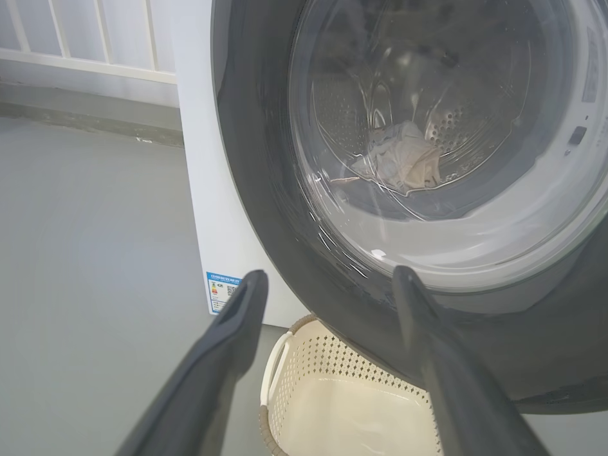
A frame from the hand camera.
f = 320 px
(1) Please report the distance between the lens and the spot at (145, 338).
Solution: 0.573m
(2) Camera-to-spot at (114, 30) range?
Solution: 0.933m
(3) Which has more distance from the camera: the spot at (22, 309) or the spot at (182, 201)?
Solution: the spot at (182, 201)
